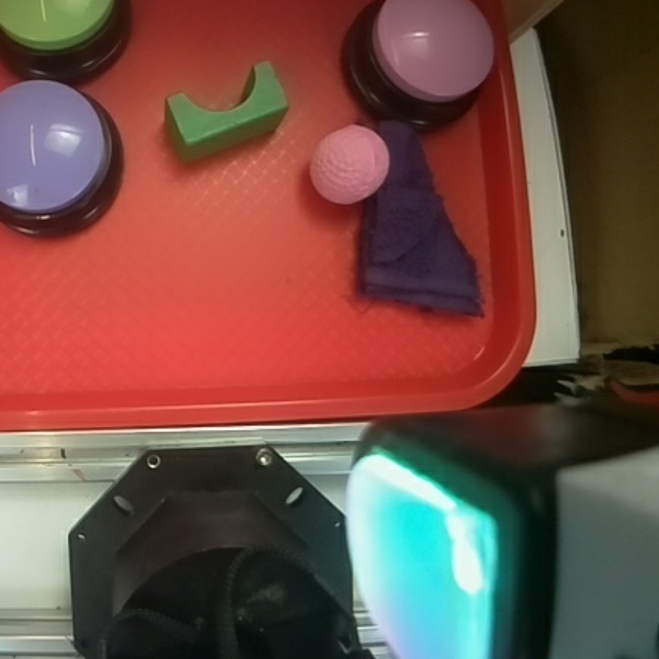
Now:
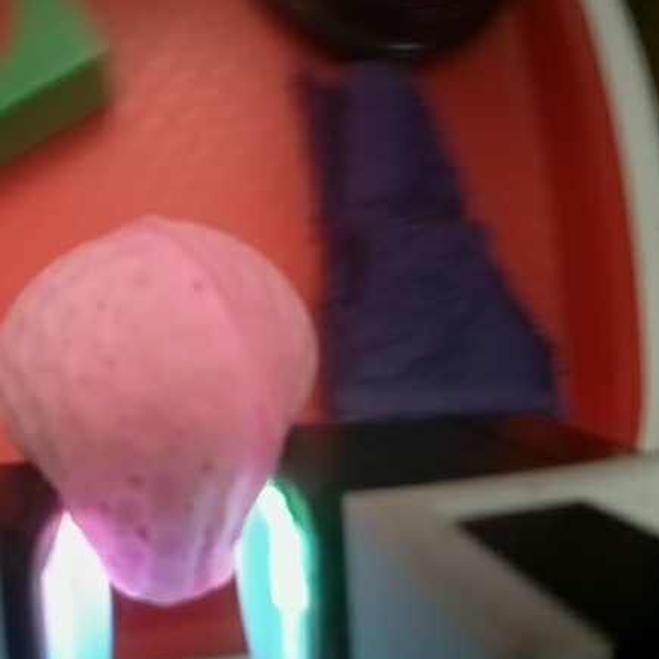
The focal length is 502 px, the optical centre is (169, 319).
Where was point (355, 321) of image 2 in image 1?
[380, 237]
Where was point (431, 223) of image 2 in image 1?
[418, 196]
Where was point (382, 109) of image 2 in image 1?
[400, 145]
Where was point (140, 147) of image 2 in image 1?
[284, 150]
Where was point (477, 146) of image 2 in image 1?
[445, 170]
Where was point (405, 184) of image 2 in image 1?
[408, 178]
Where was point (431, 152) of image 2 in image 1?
[421, 166]
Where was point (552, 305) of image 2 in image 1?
[481, 254]
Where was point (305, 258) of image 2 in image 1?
[357, 212]
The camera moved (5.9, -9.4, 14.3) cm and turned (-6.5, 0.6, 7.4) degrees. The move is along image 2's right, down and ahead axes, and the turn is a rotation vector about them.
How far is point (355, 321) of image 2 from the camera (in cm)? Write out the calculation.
Match in image 1: (380, 237)
Lens distortion: small
Corrected for the turn = (380, 237) rotated by (6.5, -0.6, -7.4) degrees = (363, 151)
Parallax in y = 151 - 321 = -170 px
Pixels from centre = 151 - 319 = -168 px
Depth = (focal length · move down - pixels from centre · move ahead) / parallax = (502 · (-9.4) - (-168) · 14.3) / (-170) = (-4718.8 - (-2402.4)) / (-170) = -2316.4 / (-170) = 13.6 cm
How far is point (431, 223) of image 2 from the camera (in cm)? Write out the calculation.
Match in image 1: (418, 196)
Lens distortion: small
Corrected for the turn = (418, 196) rotated by (6.5, -0.6, -7.4) degrees = (399, 102)
Parallax in y = 102 - 223 = -121 px
Pixels from centre = 102 - 319 = -217 px
Depth = (focal length · move down - pixels from centre · move ahead) / parallax = (502 · (-9.4) - (-217) · 14.3) / (-121) = (-4718.8 - (-3103.1)) / (-121) = -1615.7 / (-121) = 13.4 cm
